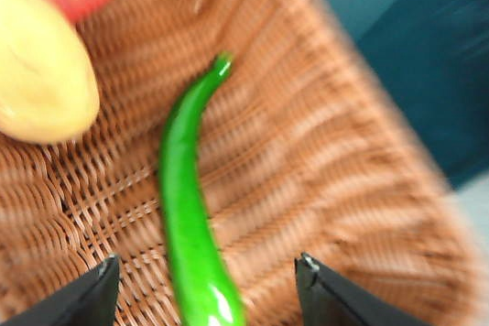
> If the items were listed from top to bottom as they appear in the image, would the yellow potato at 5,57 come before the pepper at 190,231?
Yes.
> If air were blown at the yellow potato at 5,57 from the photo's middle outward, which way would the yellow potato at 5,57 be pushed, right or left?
Left.
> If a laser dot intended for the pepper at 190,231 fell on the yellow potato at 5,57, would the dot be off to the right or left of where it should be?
Left.
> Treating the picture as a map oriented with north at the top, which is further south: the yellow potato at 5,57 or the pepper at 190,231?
The pepper.
